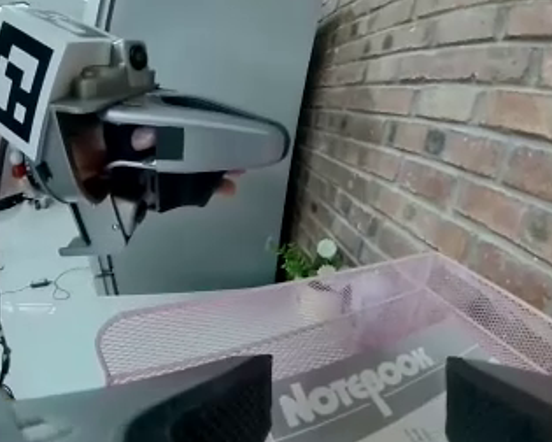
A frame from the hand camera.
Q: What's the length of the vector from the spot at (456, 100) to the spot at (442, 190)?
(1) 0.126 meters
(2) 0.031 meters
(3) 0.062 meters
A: (1) 0.126 meters
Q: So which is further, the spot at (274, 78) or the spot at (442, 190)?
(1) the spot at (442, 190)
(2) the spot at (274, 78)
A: (2) the spot at (274, 78)
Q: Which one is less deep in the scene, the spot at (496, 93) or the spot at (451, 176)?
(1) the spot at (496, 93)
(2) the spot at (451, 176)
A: (1) the spot at (496, 93)
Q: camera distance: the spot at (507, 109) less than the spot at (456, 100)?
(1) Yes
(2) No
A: (1) Yes
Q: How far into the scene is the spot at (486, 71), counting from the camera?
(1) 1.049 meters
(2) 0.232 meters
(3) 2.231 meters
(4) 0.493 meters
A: (2) 0.232 meters
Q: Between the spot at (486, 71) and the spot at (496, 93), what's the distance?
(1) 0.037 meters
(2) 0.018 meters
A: (1) 0.037 meters
